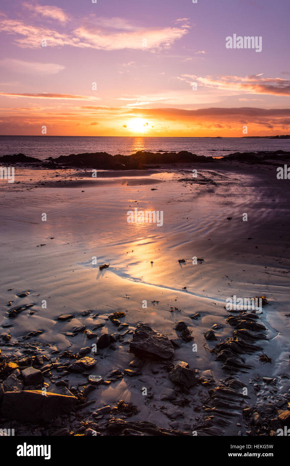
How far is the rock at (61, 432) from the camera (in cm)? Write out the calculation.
Endpoints: (51, 434), (70, 433)
True size ≈ 22.1 cm
Size in the image = √((70 - 51)² + (434 - 433)²) = 19 px
Focal length ≈ 280 px
Distance = focal length × true size / size in the image = 280 × 22.1 / 19 = 325.7 cm
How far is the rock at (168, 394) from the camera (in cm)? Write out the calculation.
Endpoints: (160, 394), (176, 394)
True size ≈ 20.7 cm
Size in the image = 176 - 160 = 16 px
Distance = focal length × true size / size in the image = 280 × 20.7 / 16 = 362.2 cm
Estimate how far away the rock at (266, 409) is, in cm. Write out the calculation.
Endpoints: (257, 408), (275, 409)
True size ≈ 23.6 cm
Size in the image = √((275 - 257)² + (409 - 408)²) = 18 px
Distance = focal length × true size / size in the image = 280 × 23.6 / 18 = 367.1 cm
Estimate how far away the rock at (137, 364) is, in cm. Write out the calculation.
Endpoints: (128, 363), (143, 363)
True size ≈ 23.0 cm
Size in the image = 143 - 128 = 15 px
Distance = focal length × true size / size in the image = 280 × 23.0 / 15 = 429.3 cm
